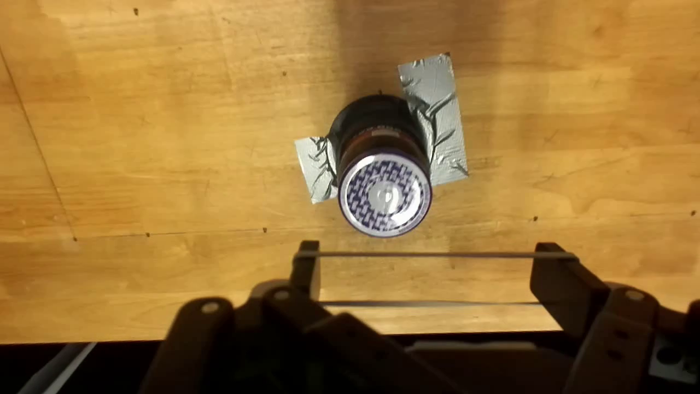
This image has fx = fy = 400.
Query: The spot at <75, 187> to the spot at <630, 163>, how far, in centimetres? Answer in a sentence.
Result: The real-world distance between the spot at <75, 187> and the spot at <630, 163> is approximately 57.8 centimetres.
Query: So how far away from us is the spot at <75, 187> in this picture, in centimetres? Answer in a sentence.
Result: The spot at <75, 187> is at a depth of 43.4 centimetres.
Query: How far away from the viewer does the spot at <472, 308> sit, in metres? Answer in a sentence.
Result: Along the camera's viewing axis, the spot at <472, 308> is 0.476 metres out.
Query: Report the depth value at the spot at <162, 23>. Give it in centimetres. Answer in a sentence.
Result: From where the picture was taken, the spot at <162, 23> is about 36.9 centimetres away.
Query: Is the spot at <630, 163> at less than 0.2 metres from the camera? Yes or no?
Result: no
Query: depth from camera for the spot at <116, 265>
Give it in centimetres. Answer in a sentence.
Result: The camera sees the spot at <116, 265> at a depth of 47.1 centimetres.
